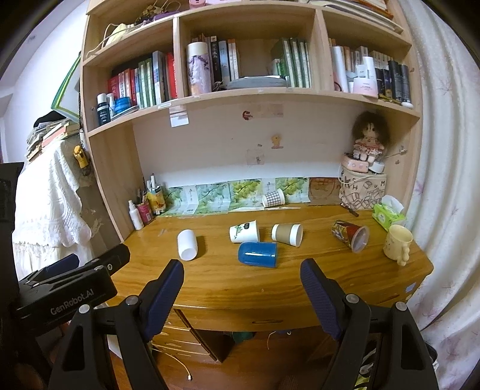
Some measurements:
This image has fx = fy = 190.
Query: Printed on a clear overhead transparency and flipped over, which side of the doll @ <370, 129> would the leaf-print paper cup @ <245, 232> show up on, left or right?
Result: right
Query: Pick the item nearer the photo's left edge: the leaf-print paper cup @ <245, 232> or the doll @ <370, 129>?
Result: the leaf-print paper cup
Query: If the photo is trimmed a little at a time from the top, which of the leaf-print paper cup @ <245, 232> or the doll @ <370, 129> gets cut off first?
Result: the doll
